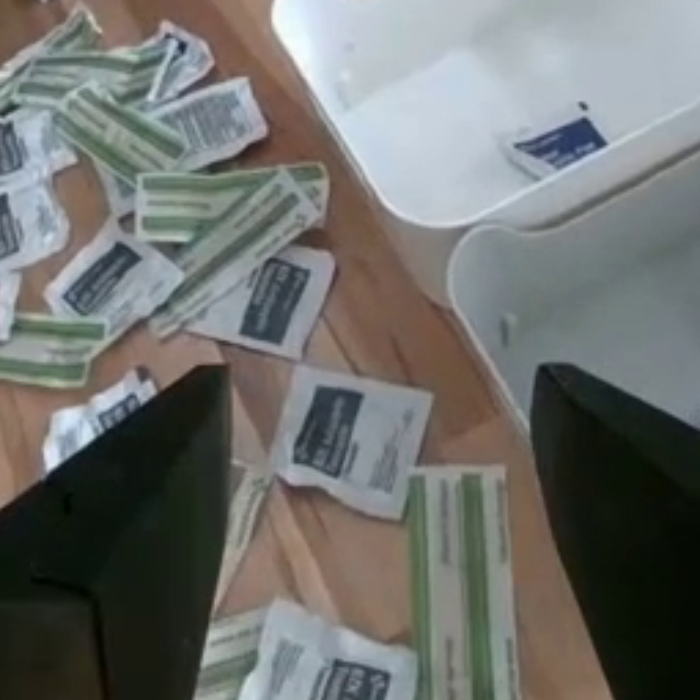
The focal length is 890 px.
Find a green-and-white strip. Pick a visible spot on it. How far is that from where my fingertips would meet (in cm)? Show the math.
Where the fingertips would meet: at (396, 393), depth ≈ 10.9 cm
Green-and-white strip: at (454, 517), depth ≈ 31.2 cm
Ahead = object depth - fingertip depth = 31.2 - 10.9 = 20.3 cm
Right of the fingertips ≈ 4.0 cm
Down from the fingertips ≈ 7.8 cm
Total distance = √(ahead² + right² + down²) = √(20.3² + 4.0² + 7.8²) = 22.1 cm
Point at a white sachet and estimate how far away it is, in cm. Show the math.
Position in the image: (344, 451)
Opposite edges: (281, 423), (414, 458)
Size in pixels = √((414 - 281)² + (458 - 423)²) = 138 px
Real size ≈ 5.3 cm
Depth = focal length · real size / size in pixels = 890 · 5.3 / 138 = 34.2 cm
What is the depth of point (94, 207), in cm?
42.3
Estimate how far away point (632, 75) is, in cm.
38.9
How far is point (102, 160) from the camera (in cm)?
43.1
